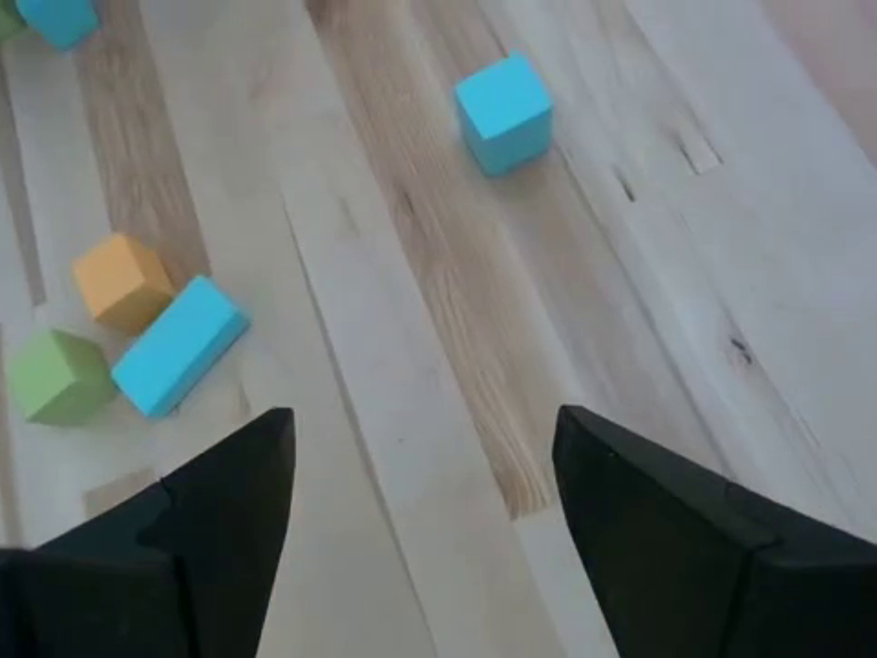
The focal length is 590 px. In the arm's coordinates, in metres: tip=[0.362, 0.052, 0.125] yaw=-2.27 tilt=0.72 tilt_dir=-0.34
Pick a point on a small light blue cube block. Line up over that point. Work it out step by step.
Small light blue cube block: at (503, 99)
Where the gripper would land: (496, 480)
Error right in the image ≈ 0.015 m
Error up in the image ≈ 0.142 m
Image right, in the arm's axes = (cos(yaw), sin(yaw)) = (cos(-2.27), sin(-2.27)) = (-0.644, -0.765)
Image up, in the arm's axes = (-sin(yaw), cos(yaw)) = (0.765, -0.644)
Move = error right · image right + error up · image up = 0.015 · (-0.644, -0.765) + 0.142 · (0.765, -0.644) = (0.099, -0.103) m
Target = tip + move = (0.362, 0.052) + (0.099, -0.103) = (0.461, -0.051) m
Distance to move = √(0.099² + (-0.103)²) = 0.143 m
Lined up before moving (within 0.02 m)? 0.143 ≥ 0.02, so no
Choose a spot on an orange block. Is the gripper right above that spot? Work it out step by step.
Orange block: at (126, 286)
Where the gripper would land: (496, 480)
Error right in the image ≈ -0.148 m
Error up in the image ≈ 0.081 m
Image right, in the arm's axes = (cos(yaw), sin(yaw)) = (cos(-2.27), sin(-2.27)) = (-0.644, -0.765)
Image up, in the arm's axes = (-sin(yaw), cos(yaw)) = (0.765, -0.644)
Move = error right · image right + error up · image up = -0.148 · (-0.644, -0.765) + 0.081 · (0.765, -0.644) = (0.157, 0.061) m
Target = tip + move = (0.362, 0.052) + (0.157, 0.061) = (0.519, 0.113) m
Distance to move = √(0.157² + 0.061²) = 0.168 m
Lined up (within 0.02 m)? 0.168 ≥ 0.02, so no
